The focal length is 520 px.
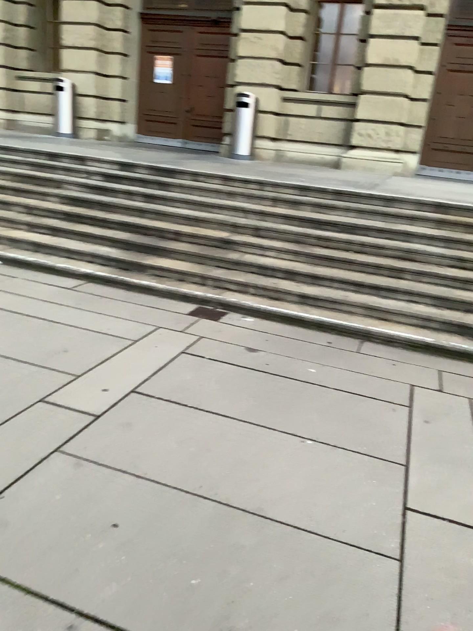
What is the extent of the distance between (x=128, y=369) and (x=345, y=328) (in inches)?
84.9

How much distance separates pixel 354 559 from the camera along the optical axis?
2.12 m

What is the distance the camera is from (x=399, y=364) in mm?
4238

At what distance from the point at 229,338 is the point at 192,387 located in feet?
3.31

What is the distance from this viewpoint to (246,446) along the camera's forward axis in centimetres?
286

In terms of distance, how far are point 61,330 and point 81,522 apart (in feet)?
7.37

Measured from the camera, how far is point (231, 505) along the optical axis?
237 cm

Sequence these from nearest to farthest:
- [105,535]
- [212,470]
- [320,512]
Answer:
[105,535] → [320,512] → [212,470]

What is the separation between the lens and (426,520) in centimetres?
239

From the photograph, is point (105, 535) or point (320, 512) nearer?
point (105, 535)

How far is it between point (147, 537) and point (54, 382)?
1.50 m

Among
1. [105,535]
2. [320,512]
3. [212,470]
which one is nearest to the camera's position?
[105,535]

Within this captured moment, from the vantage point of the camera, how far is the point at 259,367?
12.8 feet

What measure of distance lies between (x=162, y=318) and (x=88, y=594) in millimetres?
3001

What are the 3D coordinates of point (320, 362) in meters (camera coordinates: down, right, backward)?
(0.42, 0.67, -4.11)

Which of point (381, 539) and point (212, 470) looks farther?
point (212, 470)

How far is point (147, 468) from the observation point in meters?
2.57

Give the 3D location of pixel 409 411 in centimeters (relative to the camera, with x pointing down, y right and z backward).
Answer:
(68, 114, -345)

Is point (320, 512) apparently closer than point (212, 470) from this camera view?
Yes

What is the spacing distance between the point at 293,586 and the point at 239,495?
548 mm

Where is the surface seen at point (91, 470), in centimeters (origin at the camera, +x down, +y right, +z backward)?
(77, -69, -250)

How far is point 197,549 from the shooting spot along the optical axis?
2.09 metres

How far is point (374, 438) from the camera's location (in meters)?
3.06
